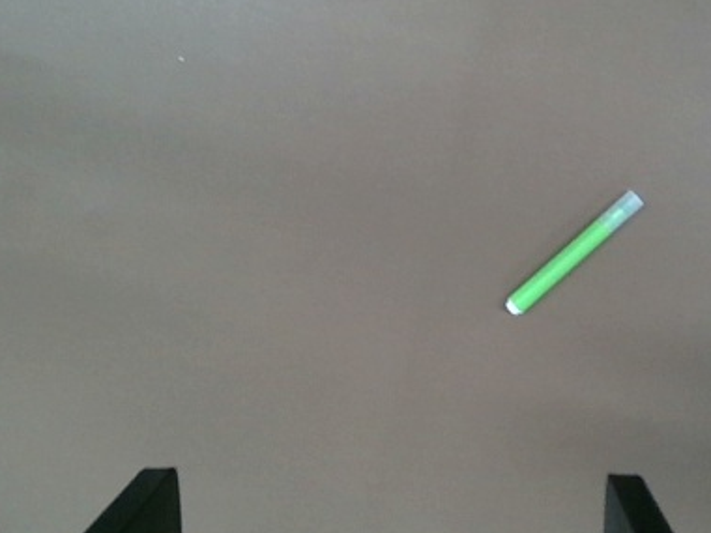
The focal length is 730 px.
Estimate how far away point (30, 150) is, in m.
0.583
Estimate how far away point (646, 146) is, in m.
0.555
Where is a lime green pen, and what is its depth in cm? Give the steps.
Pixel: (612, 219)
Edge pixels: (509, 311), (637, 196)
Size in pixels = √((637 - 509)² + (311 - 196)²) = 172 px
Actual size ≈ 13.3 cm
Distance from the camera = focal length · actual size / size in pixels = 730 · 13.3 / 172 = 56.4 cm
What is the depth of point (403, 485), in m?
0.607
